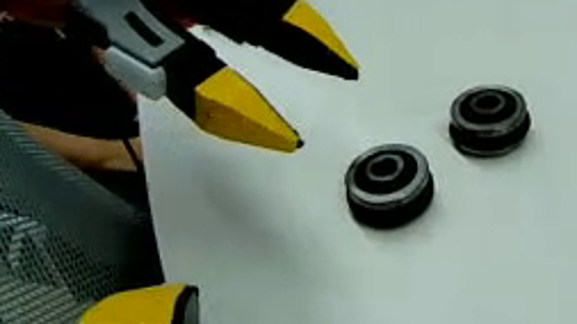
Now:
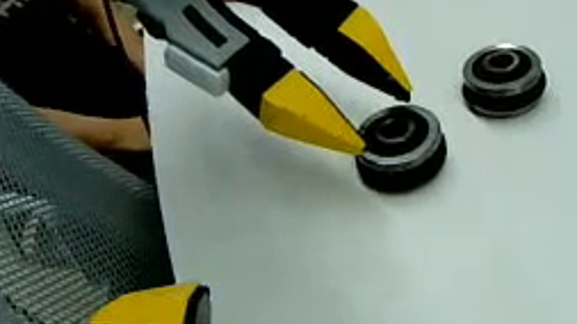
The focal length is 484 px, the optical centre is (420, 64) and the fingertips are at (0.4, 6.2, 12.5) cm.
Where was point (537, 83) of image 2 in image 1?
[522, 123]
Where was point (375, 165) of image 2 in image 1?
[365, 202]
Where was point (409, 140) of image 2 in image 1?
[398, 178]
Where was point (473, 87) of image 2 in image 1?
[460, 128]
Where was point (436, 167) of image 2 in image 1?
[424, 204]
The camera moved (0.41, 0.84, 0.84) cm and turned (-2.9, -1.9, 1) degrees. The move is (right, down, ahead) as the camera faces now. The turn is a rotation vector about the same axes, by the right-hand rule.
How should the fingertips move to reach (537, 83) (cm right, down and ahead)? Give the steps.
Match in image 1: (522, 123)
Lens distortion: too large to triangulate
Estimated depth ≈ 24.3 cm
Right of the camera = (x − centre x) × depth / focal length = (537 − 420) × 24.3 / 484 = 5.9 cm
Down from the camera = (y − centre y) × depth / focal length = (83 − 64) × 24.3 / 484 = 1.0 cm
Offset = (right, down, depth) − fingertips = (5.9, 1.0, 24.3) − (0.4, 6.2, 12.5) = (5.5, -5.2, 11.8) cm
Between the fingers? no
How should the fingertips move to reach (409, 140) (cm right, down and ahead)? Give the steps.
Match in image 1: (398, 178)
Lens distortion: too large to triangulate
Estimated depth ≈ 21.7 cm
Right of the camera = (x − centre x) × depth / focal length = (409 − 420) × 21.7 / 484 = -0.5 cm
Down from the camera = (y − centre y) × depth / focal length = (140 − 64) × 21.7 / 484 = 3.4 cm
Offset = (right, down, depth) − fingertips = (-0.5, 3.4, 21.7) − (0.4, 6.2, 12.5) = (-0.9, -2.8, 9.2) cm
Between the fingers? no
